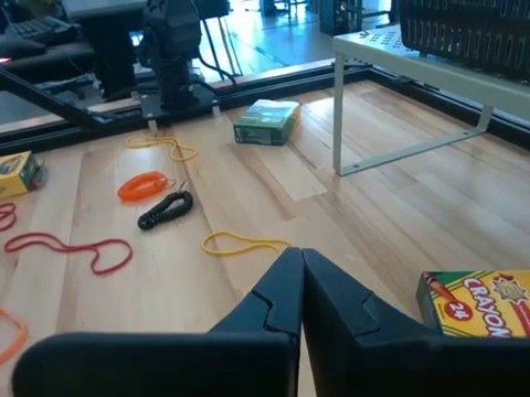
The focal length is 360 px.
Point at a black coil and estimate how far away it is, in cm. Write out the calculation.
Position in the image: (160, 214)
Edges: (138, 221), (192, 197)
Apparent span = √((192 − 138)² + (221 − 197)²) = 59 px
Physical span ≈ 6.0 cm
Depth = focal length × physical span ÷ apparent span = 360 × 6.0 ÷ 59 = 36.6 cm
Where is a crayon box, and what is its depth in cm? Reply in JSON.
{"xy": [511, 303], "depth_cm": 22.5}
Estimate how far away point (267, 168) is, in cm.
45.0
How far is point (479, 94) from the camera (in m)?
0.204
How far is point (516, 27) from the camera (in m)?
0.187
